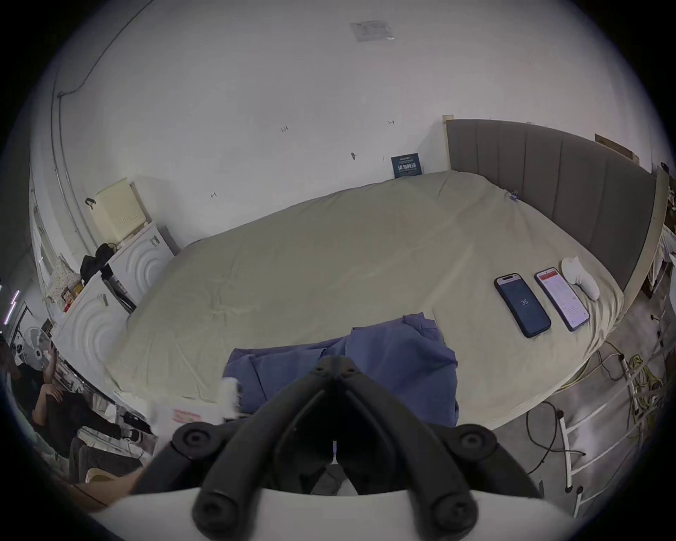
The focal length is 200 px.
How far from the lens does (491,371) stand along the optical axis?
0.746ft

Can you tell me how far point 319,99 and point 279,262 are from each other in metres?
0.964

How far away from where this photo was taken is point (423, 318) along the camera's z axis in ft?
1.001

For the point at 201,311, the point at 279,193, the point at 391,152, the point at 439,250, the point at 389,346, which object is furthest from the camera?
the point at 279,193

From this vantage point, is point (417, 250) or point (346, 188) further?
point (346, 188)

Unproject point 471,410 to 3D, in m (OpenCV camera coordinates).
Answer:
(0.190, 0.199, 0.197)

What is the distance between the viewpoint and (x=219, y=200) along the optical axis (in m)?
1.197

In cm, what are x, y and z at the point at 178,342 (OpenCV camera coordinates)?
(-49.3, 22.0, 46.2)

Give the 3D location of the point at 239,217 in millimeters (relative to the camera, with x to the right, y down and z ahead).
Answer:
(-697, -378, 1281)

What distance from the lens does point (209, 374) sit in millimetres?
355

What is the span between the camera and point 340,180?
3.790ft

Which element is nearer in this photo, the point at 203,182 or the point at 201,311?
the point at 201,311

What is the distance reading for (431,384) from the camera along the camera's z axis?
19.2 cm

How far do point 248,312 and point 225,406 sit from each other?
0.321 meters

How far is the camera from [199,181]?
3.598ft

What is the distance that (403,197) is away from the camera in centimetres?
78.9

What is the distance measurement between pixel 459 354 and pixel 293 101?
132.1 centimetres

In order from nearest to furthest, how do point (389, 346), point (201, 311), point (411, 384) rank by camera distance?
point (411, 384) → point (389, 346) → point (201, 311)

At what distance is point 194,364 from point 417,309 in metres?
0.543

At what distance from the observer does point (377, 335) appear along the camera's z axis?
278 millimetres

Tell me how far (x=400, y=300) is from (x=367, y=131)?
1.049m

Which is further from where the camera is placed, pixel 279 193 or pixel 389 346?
pixel 279 193

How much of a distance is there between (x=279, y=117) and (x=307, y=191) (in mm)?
504
